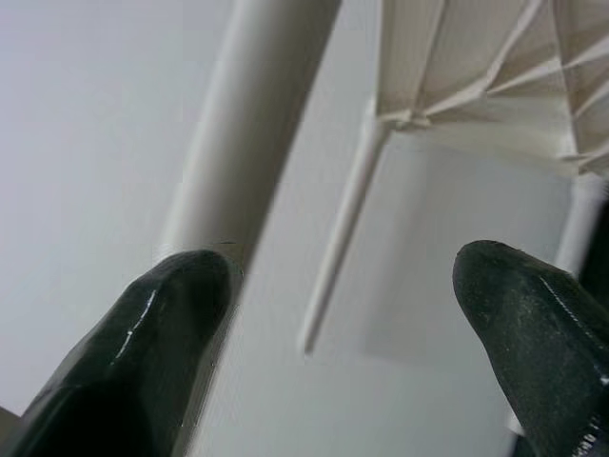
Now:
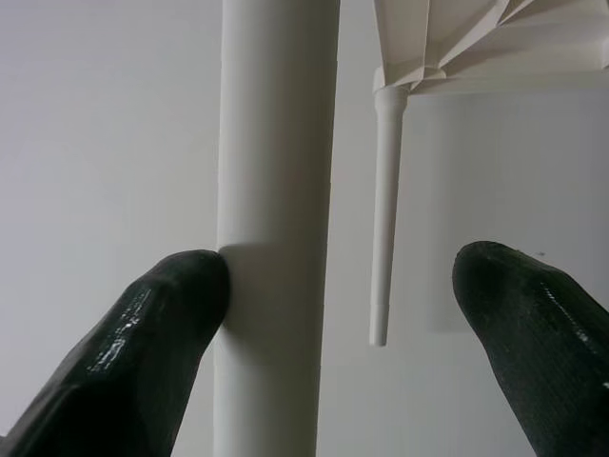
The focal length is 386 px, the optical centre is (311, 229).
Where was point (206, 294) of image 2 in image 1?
on the gripper
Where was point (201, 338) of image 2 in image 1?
on the gripper
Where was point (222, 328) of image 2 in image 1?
on the gripper
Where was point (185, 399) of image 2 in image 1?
on the gripper
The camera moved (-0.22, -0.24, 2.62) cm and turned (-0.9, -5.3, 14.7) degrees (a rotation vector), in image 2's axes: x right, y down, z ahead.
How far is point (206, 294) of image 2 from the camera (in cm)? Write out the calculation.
Match in image 1: it moves with the camera, so can't triangulate
Estimated depth ≈ 8.2 cm
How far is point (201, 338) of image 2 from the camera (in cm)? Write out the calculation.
Match in image 1: it moves with the camera, so can't triangulate
Estimated depth ≈ 8.0 cm
